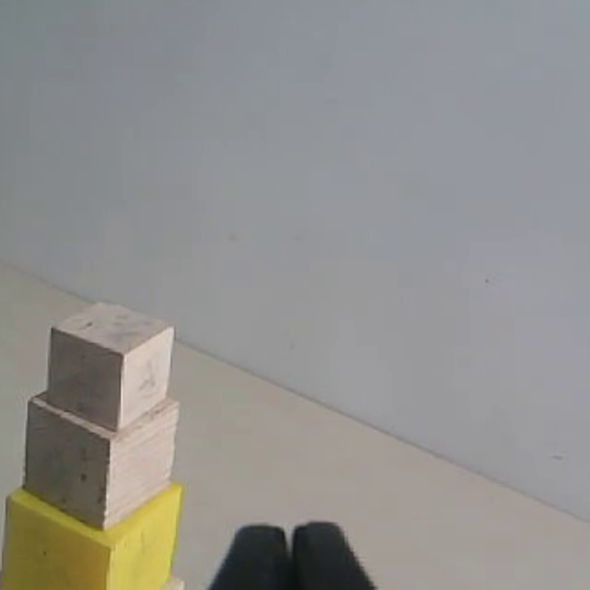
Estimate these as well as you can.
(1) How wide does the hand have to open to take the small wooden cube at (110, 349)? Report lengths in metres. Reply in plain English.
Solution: Side to side, the width of the small wooden cube at (110, 349) is about 0.055 m.
